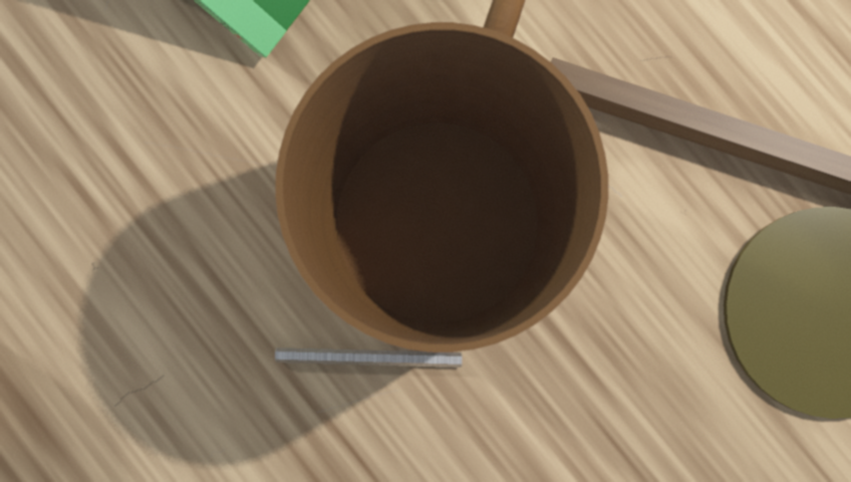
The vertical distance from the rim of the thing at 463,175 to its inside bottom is 10 centimeters.
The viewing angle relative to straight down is 5 deg.
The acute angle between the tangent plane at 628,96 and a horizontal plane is 0 deg.
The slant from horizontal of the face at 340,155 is 84 deg.
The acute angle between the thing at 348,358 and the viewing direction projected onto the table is 89 deg.
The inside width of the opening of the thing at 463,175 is 9 centimeters.
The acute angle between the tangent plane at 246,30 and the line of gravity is 55 deg.
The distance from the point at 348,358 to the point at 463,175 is 9 centimeters.
